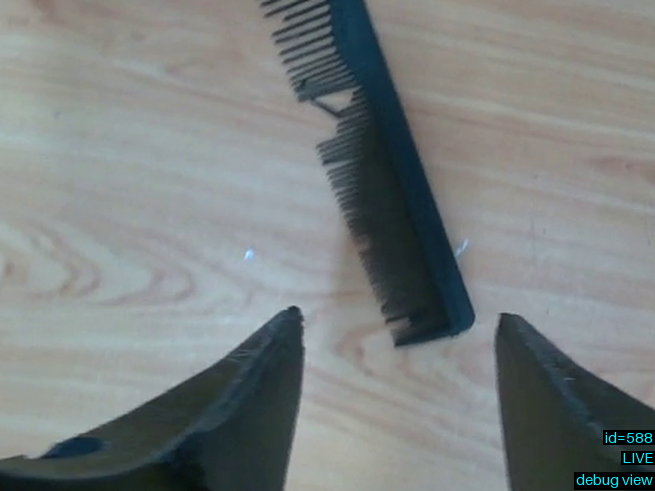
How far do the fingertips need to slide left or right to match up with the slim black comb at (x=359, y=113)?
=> Left 1.2 cm.
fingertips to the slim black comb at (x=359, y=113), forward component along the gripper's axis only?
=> 6.8 cm.
